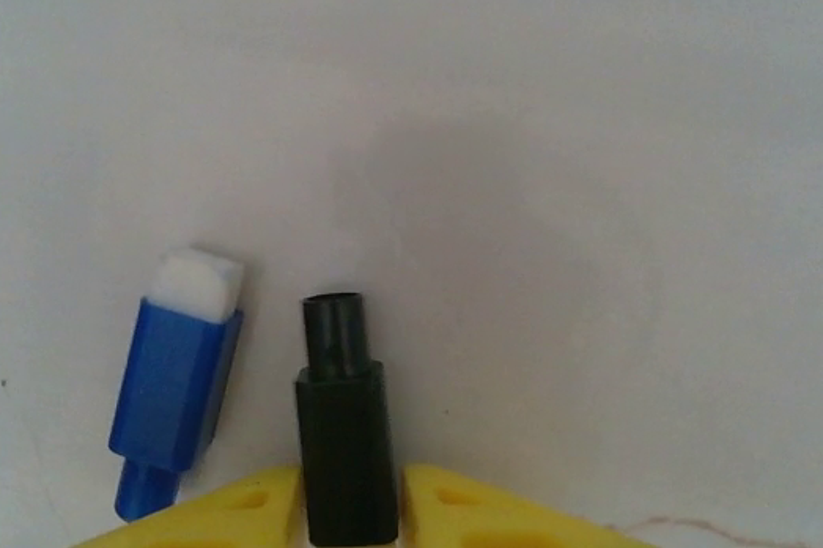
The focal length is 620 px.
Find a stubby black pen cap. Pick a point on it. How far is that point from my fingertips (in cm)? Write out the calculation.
Where the fingertips would meet: at (352, 497), depth ≈ 9.4 cm
Stubby black pen cap: at (345, 433), depth ≈ 8.6 cm
Ahead = object depth - fingertip depth = 8.6 - 9.4 = -0.8 cm
Right of the fingertips ≈ -0.1 cm
Down from the fingertips ≈ -1.2 cm
Straight-line distance = sqrt(ahead^2 + right^2 + down^2) = sqrt((-0.8)^2 + (-0.1)^2 + (-1.2)^2) = 1.4 cm
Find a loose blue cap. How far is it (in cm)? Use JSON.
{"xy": [173, 378], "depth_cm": 8.6}
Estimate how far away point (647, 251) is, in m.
0.088
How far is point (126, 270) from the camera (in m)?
0.097
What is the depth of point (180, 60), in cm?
9.3
